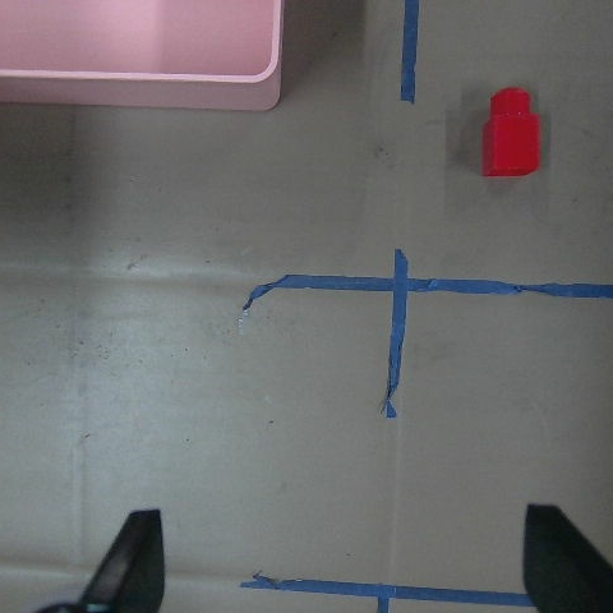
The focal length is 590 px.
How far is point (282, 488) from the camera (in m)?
0.47
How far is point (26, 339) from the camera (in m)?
0.47
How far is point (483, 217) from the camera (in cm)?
44.0
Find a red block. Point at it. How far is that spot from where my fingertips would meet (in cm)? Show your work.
Where the fingertips would meet: at (340, 520), depth ≈ 16.0 cm
Red block: at (511, 132), depth ≈ 40.2 cm
Forward = object depth − fingertip depth = 40.2 − 16.0 = 24.2 cm
Right of the fingertips ≈ 13.4 cm
Down from the fingertips ≈ -17.6 cm
Total distance = √(forward² + right² + down²) = √(24.2² + 13.4² + (-17.6)²) = 32.8 cm
